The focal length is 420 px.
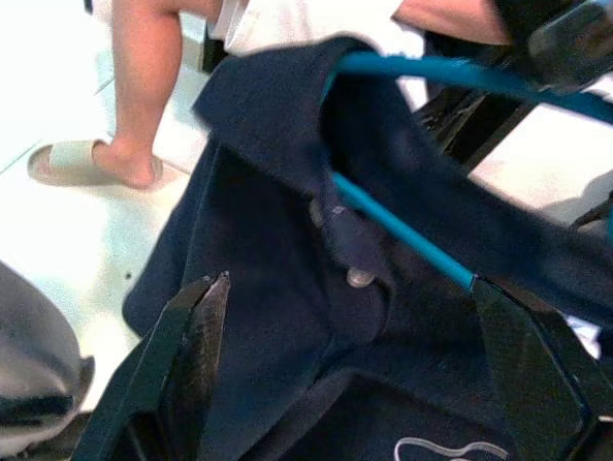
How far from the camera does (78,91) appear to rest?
2.910 ft

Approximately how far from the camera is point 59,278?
0.724m

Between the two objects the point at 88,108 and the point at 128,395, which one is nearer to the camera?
the point at 128,395

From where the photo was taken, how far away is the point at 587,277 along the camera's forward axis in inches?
5.53

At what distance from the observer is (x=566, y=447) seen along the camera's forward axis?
0.069m

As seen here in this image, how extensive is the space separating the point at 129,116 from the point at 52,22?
42.3 centimetres

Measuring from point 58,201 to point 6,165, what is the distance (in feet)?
0.371

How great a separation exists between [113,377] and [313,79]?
9.5cm

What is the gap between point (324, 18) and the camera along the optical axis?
55.7 cm

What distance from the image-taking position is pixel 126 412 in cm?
6.5

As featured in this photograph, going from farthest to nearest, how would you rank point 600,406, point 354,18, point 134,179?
point 134,179 > point 354,18 > point 600,406

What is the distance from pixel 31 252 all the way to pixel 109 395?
0.803 metres

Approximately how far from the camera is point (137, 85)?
0.688 m

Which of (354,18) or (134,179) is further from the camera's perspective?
(134,179)

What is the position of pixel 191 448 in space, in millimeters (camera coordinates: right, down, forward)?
(-22, 42, 79)

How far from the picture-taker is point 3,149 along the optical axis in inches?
31.32

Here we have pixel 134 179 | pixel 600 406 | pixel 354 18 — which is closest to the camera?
pixel 600 406

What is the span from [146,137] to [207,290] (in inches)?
29.36

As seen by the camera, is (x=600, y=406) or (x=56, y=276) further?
(x=56, y=276)

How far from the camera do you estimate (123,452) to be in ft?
0.206

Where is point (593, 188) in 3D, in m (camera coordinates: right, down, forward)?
(0.587, -0.085, 0.825)

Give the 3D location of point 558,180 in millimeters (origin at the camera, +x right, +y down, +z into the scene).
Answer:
(522, -104, 837)

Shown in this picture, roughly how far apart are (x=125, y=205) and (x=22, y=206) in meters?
0.179
